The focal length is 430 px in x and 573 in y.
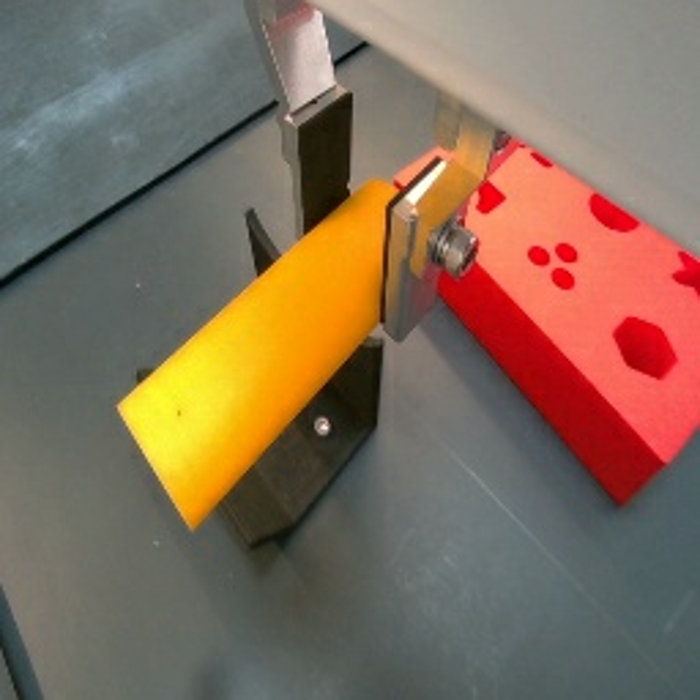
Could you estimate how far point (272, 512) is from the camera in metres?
0.253

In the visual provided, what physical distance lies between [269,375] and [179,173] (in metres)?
0.354

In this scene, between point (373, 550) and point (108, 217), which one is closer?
point (373, 550)

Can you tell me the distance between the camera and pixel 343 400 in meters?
0.297

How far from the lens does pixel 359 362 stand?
0.256m

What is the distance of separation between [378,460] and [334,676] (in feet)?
0.325

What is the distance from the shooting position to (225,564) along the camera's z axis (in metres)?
0.256

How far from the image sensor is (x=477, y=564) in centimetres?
25.4

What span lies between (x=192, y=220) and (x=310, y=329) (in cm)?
29.9

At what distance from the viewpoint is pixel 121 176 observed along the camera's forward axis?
1.292ft

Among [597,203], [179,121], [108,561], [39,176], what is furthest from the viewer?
[179,121]

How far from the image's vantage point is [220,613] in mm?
244

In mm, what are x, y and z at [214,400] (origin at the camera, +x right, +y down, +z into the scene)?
(-36, 11, 120)

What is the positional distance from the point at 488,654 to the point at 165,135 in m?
0.419

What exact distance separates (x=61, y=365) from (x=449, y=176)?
322 millimetres

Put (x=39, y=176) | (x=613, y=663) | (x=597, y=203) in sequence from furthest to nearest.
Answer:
(x=39, y=176) > (x=597, y=203) > (x=613, y=663)

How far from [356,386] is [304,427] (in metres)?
0.044

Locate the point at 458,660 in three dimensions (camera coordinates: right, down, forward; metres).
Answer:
(0.063, 0.128, 0.232)

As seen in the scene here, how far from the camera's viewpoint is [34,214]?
363mm

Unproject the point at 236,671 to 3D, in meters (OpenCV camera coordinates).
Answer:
(-0.058, 0.132, 0.231)

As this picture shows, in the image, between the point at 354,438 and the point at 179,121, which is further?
the point at 179,121

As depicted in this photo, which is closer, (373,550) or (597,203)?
(373,550)

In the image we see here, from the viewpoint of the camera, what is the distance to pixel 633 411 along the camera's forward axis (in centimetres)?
24.1
